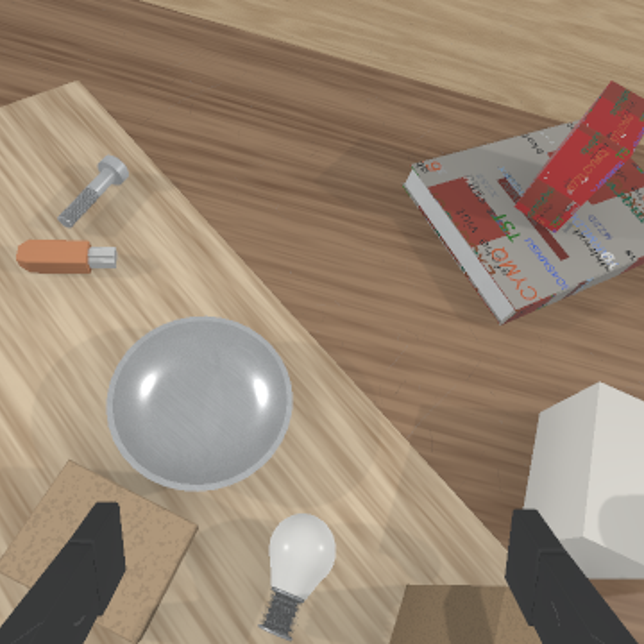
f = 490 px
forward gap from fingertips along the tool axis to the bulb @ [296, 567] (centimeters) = 6.5
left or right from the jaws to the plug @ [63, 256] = left
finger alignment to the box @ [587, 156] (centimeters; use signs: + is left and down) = -17.0, -12.0
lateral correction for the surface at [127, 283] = left
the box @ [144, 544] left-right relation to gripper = left
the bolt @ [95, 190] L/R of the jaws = left
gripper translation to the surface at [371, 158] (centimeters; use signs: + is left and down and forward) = -4.4, -12.5, 29.4
